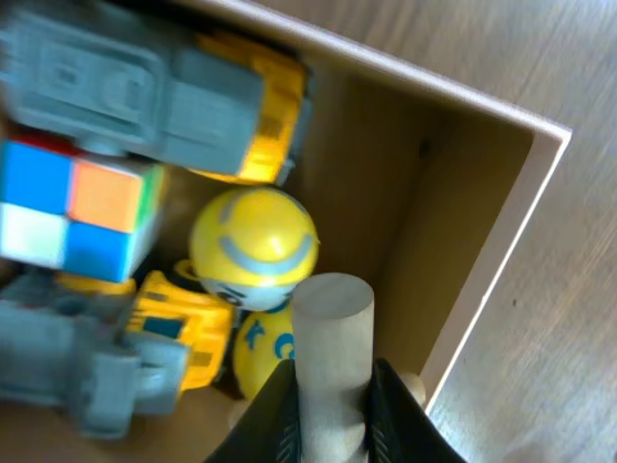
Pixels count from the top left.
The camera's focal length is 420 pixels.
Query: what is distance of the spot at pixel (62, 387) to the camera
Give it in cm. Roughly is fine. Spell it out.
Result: eighteen centimetres
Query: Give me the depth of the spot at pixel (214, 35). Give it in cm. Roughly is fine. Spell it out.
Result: fifteen centimetres
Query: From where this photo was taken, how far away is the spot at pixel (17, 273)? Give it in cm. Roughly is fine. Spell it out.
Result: twenty centimetres
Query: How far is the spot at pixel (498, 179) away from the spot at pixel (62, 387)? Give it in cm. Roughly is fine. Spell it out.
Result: nineteen centimetres
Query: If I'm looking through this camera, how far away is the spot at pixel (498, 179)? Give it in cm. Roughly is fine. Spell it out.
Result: fourteen centimetres
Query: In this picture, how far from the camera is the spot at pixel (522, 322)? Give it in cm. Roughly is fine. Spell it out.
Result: twenty-six centimetres
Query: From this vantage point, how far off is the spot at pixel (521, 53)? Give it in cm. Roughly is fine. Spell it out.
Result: twenty centimetres
